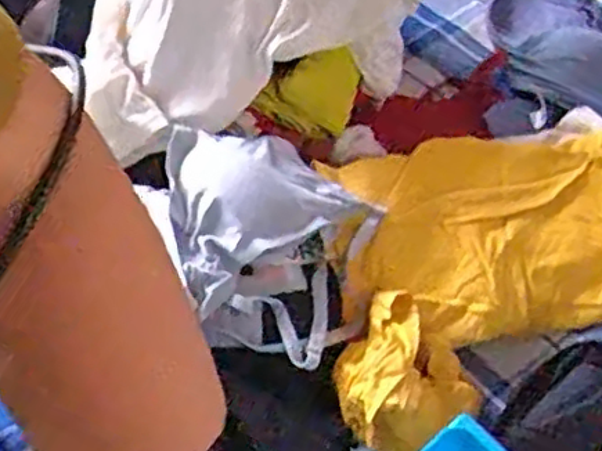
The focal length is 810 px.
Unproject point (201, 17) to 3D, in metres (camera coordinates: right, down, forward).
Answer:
(-0.087, -0.183, 0.711)

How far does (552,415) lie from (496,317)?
0.303 feet

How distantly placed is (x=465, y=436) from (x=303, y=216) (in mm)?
237

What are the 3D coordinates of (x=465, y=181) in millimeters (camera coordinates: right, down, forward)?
(151, -40, 741)

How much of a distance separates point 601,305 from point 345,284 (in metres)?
0.223

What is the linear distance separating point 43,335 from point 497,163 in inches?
21.36

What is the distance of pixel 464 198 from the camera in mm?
727

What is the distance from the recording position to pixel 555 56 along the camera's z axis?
889mm

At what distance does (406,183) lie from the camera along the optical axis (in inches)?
28.54

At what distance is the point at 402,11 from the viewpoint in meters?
0.811

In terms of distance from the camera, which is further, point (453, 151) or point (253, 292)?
point (453, 151)

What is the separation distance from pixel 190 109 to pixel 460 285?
0.936ft

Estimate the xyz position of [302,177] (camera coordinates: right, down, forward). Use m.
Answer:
(0.001, -0.040, 0.685)

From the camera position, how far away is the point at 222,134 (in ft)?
2.372

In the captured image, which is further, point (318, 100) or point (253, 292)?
point (318, 100)

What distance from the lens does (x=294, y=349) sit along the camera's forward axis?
0.636 metres

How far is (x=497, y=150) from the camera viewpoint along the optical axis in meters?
0.769

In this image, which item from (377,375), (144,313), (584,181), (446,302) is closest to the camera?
(144,313)

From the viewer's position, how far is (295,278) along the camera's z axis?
66.1 centimetres

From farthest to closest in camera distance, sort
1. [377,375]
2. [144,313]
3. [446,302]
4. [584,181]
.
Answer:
1. [584,181]
2. [446,302]
3. [377,375]
4. [144,313]

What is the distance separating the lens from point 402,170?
732 millimetres

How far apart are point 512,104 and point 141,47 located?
39.4 centimetres

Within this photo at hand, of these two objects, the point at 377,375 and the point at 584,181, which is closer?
the point at 377,375
